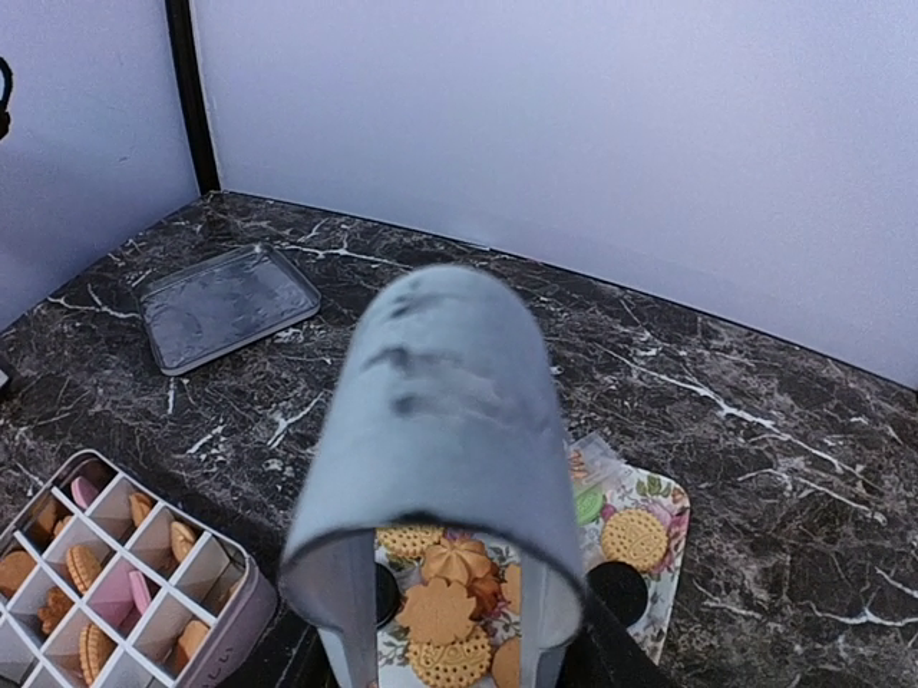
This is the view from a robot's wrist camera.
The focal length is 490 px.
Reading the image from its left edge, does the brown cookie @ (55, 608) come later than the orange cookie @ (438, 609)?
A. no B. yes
A
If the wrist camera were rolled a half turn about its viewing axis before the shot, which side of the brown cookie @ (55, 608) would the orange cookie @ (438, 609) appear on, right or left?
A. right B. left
B
